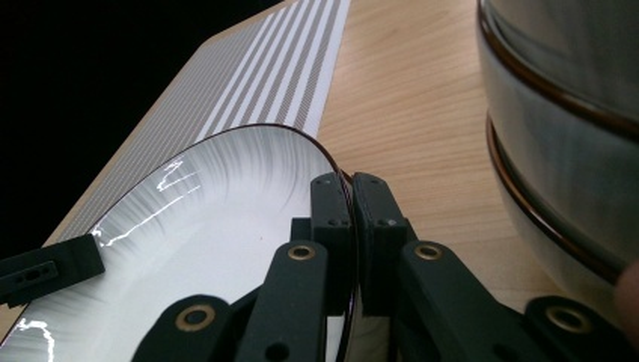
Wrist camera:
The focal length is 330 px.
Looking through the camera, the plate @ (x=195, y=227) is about 0.20 metres away.
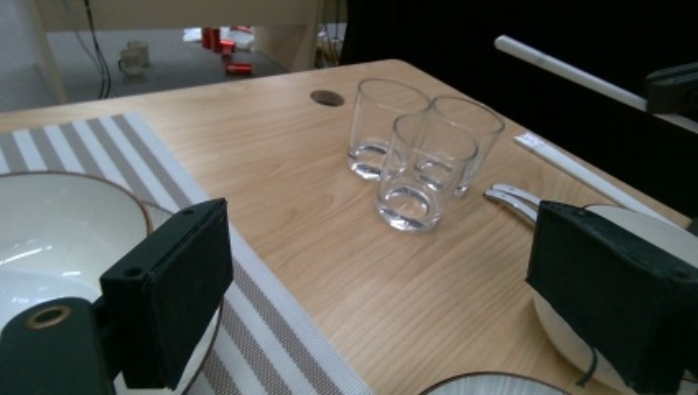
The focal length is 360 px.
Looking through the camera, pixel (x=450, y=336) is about 0.25 metres away.
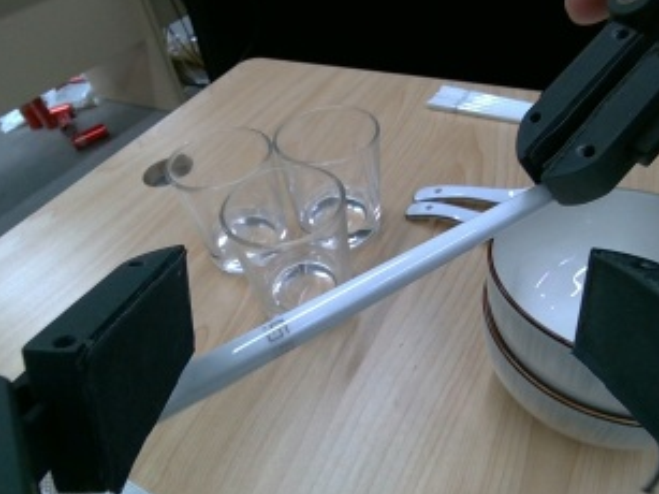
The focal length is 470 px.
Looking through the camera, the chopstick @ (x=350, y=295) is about 0.11 metres away.
